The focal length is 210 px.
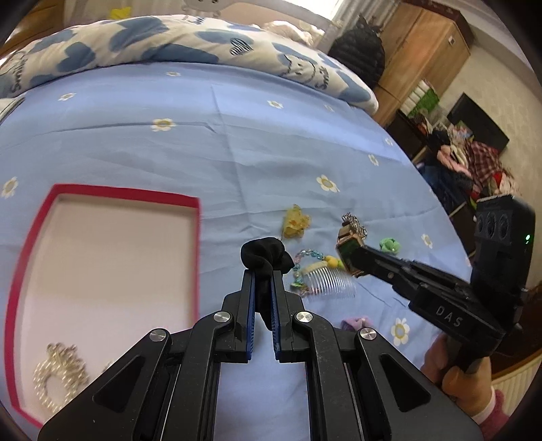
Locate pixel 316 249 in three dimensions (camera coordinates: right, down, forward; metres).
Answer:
(0.078, 0.036, 0.285)

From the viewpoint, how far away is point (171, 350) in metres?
0.061

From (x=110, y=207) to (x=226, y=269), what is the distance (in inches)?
6.42

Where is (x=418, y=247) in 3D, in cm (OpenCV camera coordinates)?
(36.4, 5.6, 38.5)

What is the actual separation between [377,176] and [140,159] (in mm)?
557

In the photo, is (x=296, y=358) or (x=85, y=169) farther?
(x=85, y=169)

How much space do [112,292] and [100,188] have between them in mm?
124

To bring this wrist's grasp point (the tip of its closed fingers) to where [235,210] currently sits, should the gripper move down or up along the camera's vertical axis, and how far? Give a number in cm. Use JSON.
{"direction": "up", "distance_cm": 5.2}

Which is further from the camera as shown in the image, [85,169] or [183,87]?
[183,87]

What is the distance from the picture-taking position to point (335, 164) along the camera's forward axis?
44.5cm

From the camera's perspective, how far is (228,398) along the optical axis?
5.49 inches

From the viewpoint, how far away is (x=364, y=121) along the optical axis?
0.809 m

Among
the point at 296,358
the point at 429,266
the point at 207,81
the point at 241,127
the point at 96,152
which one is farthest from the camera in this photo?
the point at 207,81

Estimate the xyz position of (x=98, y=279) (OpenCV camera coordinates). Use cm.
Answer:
(-16.6, 5.7, 16.0)

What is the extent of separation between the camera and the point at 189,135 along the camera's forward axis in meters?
0.326

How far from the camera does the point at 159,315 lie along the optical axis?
16.6cm

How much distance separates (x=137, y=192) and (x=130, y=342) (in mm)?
163

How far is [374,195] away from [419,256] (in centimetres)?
17.8

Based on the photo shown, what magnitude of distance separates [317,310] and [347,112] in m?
0.872

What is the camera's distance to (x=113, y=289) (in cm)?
16.2

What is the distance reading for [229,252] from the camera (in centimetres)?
23.6

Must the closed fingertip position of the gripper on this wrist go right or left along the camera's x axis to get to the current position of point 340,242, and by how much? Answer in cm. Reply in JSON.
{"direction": "right", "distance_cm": 7.3}

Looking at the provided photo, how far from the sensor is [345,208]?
1.197 ft

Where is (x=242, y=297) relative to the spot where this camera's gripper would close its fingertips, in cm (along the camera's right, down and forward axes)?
(-0.9, 0.0, -3.7)

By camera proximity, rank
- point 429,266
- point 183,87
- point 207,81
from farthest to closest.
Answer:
point 207,81 → point 183,87 → point 429,266

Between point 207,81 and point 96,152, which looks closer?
point 96,152

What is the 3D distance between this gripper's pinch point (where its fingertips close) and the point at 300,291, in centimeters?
12.4
